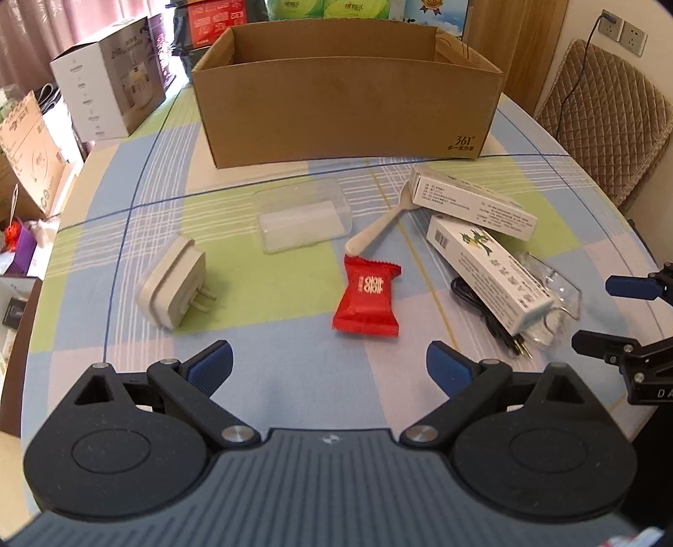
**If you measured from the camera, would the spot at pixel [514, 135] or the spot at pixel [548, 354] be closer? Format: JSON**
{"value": "spot at pixel [548, 354]"}

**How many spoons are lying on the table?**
Just one

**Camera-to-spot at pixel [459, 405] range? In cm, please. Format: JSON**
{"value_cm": 6.9}

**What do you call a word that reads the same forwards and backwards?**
A palindrome

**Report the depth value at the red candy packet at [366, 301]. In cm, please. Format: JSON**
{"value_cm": 22.1}

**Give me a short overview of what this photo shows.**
A table covered with a checked cloth holds a scattering of small items, including a plug adapter, a clear plastic container, a spoon, a small packet and a couple of slim boxes. A big open box stands at the back, and dark gripper parts fill the front of the view. More boxes and packages are crowded around the far side of the room.

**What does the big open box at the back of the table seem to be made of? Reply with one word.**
Cardboard

